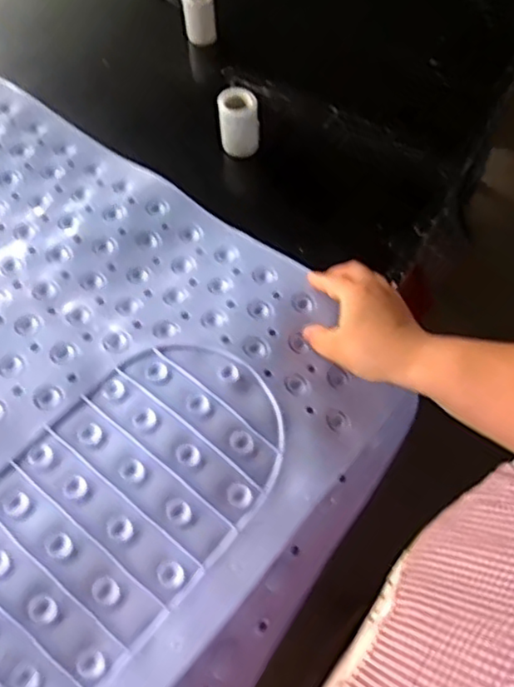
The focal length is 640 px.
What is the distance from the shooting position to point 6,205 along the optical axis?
0.705m

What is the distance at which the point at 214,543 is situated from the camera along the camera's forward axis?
19.77 inches

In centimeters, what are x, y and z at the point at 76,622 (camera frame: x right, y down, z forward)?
(-13.2, 20.4, 47.0)

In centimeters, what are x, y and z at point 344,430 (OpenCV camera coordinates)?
(7.9, 7.8, 57.3)

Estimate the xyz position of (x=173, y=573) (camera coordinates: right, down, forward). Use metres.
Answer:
(-0.064, 0.176, 0.488)

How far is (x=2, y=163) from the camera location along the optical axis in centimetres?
73.8

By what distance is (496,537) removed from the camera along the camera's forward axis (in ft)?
1.037

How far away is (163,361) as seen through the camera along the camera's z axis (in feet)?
1.877

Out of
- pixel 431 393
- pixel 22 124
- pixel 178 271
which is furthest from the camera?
pixel 22 124

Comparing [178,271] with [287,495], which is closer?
[287,495]

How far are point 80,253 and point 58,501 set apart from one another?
0.263 meters

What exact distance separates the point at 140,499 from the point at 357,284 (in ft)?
0.854

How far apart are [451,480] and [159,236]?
741mm

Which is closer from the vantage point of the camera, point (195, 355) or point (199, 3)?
point (195, 355)

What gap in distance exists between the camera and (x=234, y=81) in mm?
895

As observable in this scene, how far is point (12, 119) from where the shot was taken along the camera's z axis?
78.8 centimetres

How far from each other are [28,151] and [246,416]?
425 millimetres

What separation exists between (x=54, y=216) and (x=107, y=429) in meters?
0.272

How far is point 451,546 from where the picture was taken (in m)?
0.334

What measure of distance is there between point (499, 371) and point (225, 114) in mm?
490

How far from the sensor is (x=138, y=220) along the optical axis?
2.274 feet

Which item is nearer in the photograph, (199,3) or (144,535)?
(144,535)

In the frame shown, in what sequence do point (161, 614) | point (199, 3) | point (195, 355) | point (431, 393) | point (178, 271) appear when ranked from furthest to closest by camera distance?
1. point (199, 3)
2. point (178, 271)
3. point (195, 355)
4. point (431, 393)
5. point (161, 614)
